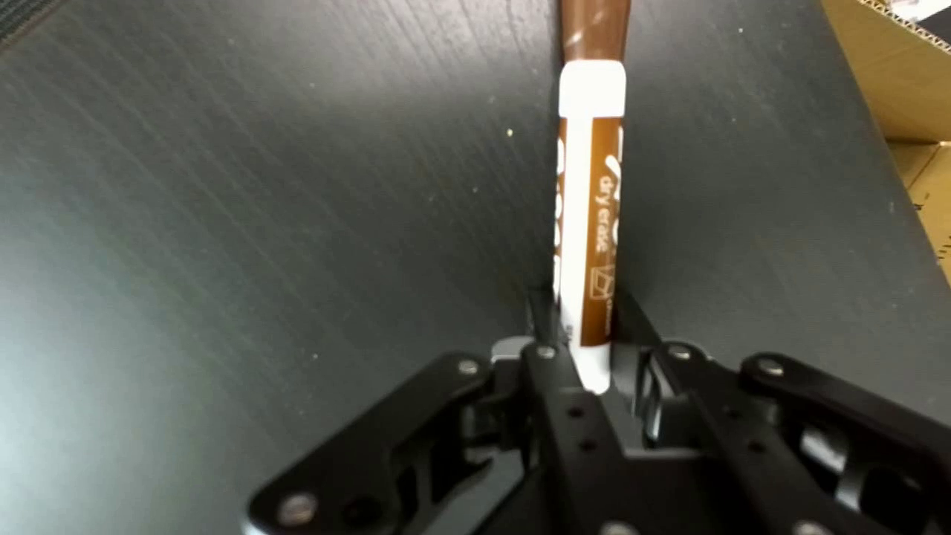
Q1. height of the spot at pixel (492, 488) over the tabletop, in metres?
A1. 0.000 meters

